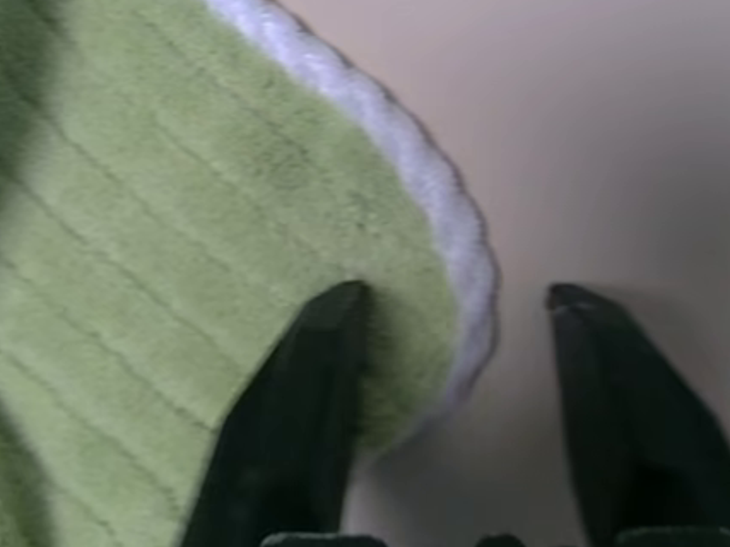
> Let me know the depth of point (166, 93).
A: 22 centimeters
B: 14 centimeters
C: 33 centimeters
B: 14 centimeters
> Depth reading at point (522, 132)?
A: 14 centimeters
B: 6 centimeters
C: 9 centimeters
A: 14 centimeters
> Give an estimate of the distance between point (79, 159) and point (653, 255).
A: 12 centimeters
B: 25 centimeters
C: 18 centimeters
A: 12 centimeters
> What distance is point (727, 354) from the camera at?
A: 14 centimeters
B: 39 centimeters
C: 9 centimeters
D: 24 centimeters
A: 14 centimeters
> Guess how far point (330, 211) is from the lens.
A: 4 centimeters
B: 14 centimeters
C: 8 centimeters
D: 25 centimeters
B: 14 centimeters
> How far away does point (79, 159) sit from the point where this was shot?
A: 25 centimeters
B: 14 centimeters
B: 14 centimeters
